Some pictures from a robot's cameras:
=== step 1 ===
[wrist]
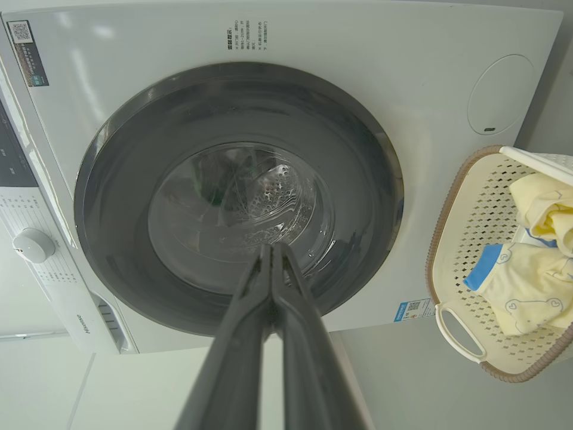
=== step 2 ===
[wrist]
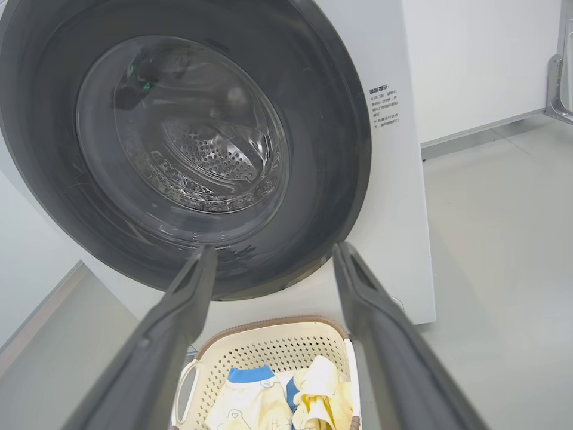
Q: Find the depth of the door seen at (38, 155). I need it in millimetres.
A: 403
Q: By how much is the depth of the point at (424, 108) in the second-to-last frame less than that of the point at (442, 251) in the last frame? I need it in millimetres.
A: 302
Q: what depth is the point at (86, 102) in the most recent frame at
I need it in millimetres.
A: 393
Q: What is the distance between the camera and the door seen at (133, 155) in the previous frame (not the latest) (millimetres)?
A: 364
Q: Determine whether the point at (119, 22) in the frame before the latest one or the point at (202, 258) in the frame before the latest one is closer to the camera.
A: point at (119, 22) in the frame before the latest one
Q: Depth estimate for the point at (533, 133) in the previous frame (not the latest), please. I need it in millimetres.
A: 491
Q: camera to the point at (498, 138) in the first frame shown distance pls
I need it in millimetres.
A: 502
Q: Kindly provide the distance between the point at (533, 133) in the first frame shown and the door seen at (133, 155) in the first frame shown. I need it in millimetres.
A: 608
